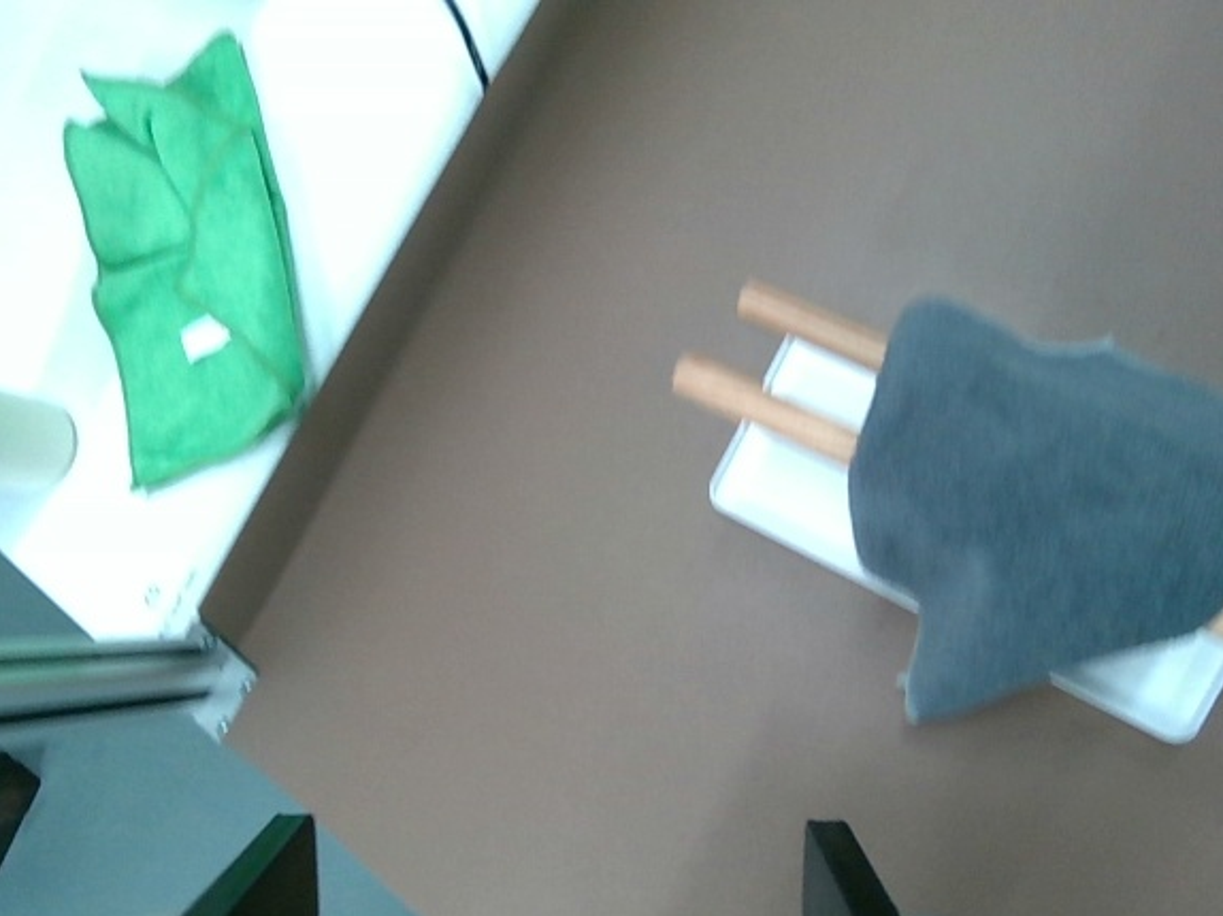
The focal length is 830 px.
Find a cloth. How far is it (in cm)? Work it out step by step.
Location: (1066, 501)
Edge pixels: (1013, 336), (1111, 651)
Apparent size = sqrt((1111 - 1013)^2 + (651 - 336)^2) = 330 px
Real size ≈ 11.1 cm
Depth = focal length * real size / apparent size = 830 * 11.1 / 330 = 27.9 cm
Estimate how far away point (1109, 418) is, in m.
0.255
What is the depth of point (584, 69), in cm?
48.0
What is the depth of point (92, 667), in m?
0.402
